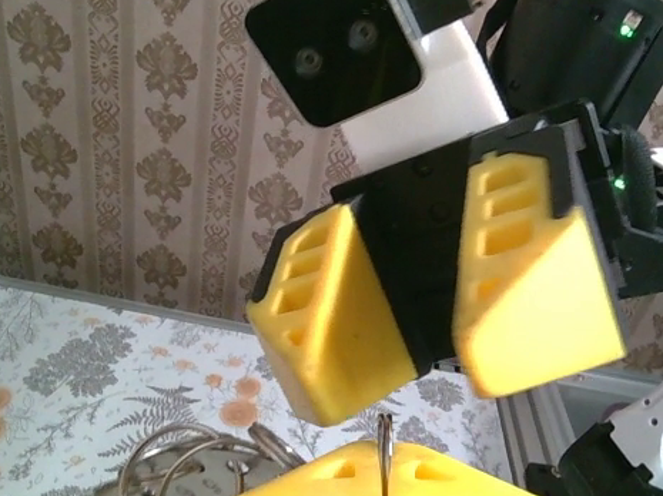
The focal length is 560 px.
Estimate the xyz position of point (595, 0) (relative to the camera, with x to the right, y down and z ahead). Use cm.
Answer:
(9.7, -9.1, 19.9)

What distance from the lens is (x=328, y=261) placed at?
142mm

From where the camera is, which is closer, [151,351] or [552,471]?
[552,471]

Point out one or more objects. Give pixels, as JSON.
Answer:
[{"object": "thin metal ring", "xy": [385, 455]}]

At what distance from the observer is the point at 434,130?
6.80 inches

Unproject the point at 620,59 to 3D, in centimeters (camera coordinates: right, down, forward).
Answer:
(11.1, -7.3, 20.6)

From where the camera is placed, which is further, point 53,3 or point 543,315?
point 53,3

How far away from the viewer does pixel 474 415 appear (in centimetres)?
65.8

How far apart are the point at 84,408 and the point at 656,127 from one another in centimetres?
69.9

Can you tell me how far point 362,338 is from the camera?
5.50 inches

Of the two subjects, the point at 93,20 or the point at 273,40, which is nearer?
the point at 273,40

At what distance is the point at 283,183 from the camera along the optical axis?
2.291 feet

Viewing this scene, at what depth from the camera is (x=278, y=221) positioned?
72.4 cm

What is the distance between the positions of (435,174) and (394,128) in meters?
0.020

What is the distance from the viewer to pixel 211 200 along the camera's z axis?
72.0 centimetres

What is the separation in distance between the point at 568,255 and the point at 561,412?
0.669 metres

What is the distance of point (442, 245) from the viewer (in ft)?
0.578

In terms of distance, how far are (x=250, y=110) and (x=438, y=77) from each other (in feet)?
1.712
